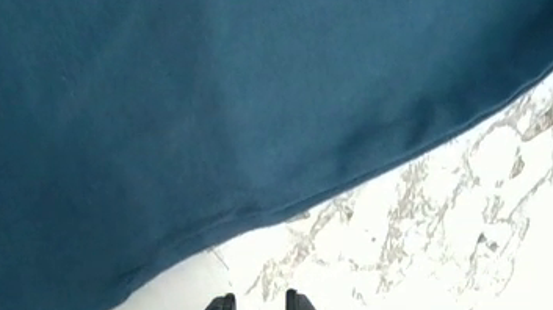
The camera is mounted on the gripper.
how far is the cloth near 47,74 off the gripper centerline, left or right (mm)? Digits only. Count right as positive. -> -46
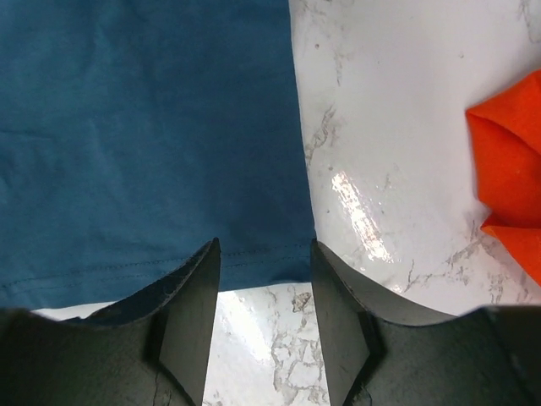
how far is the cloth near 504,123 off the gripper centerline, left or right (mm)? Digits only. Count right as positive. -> +106
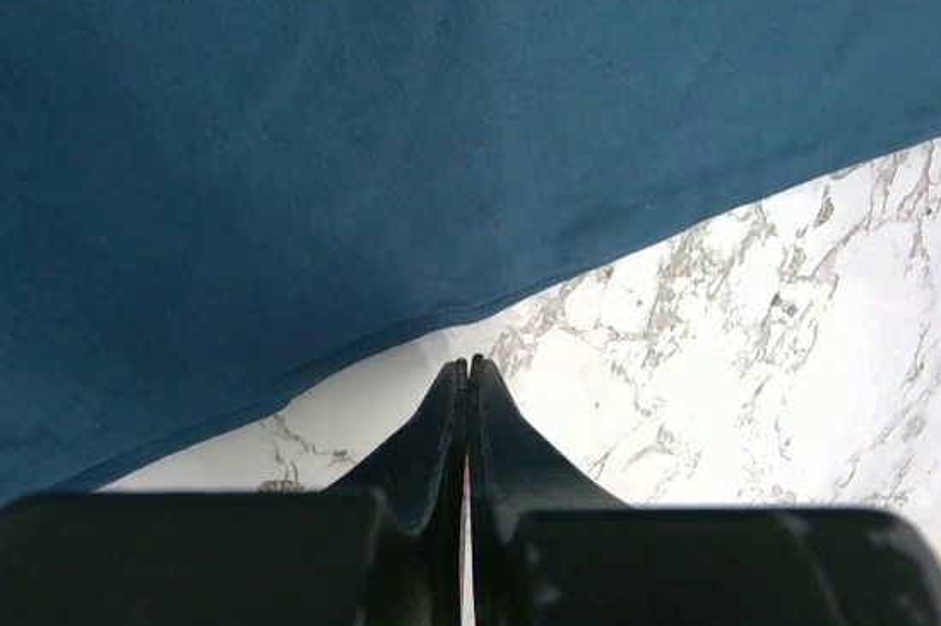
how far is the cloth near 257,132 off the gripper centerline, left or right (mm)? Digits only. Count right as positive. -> -38
